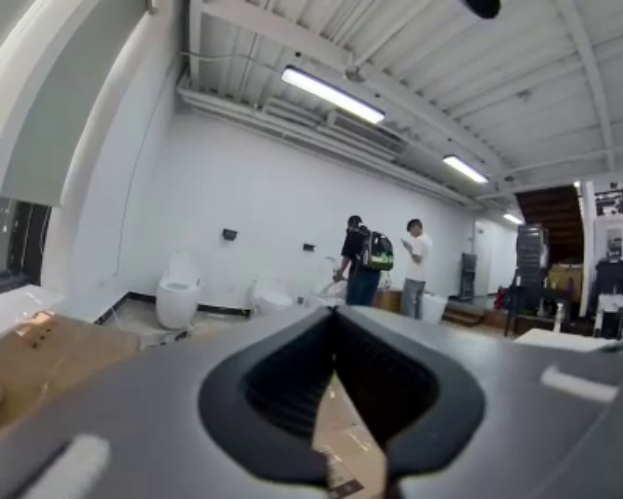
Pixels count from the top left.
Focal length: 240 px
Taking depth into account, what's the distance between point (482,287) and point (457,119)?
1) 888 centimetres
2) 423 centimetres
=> 2)
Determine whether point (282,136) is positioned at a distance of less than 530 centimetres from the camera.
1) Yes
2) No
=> 1)
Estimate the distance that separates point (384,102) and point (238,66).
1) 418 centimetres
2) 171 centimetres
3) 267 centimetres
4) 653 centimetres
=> 2)
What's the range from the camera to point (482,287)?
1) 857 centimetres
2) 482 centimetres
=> 2)
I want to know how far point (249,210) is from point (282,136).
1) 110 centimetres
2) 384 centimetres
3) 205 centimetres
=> 1)
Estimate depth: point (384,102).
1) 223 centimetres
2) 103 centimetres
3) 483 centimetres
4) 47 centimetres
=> 1)
